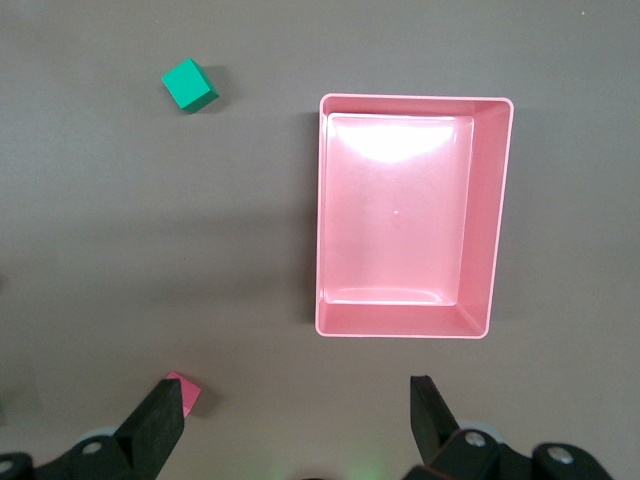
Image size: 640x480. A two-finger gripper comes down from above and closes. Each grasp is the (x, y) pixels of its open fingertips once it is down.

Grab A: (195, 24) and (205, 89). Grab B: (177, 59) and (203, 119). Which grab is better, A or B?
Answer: B

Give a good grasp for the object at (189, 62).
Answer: [[173, 101], [214, 73]]

